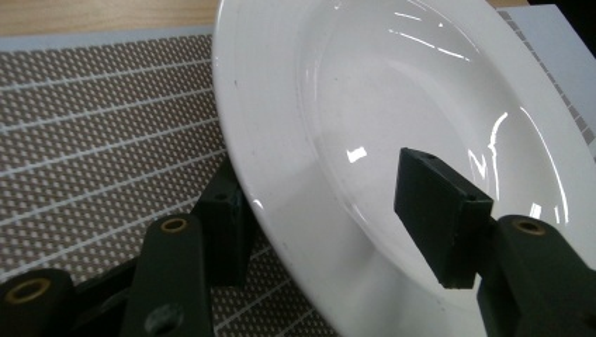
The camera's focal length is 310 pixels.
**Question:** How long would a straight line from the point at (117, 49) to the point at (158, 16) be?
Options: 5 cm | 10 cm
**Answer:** 5 cm

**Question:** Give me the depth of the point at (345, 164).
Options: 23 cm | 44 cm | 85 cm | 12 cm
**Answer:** 12 cm

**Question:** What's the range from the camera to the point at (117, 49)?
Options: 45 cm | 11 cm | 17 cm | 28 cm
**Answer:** 11 cm

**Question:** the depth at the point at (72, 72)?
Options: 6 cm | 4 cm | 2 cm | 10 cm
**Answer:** 10 cm

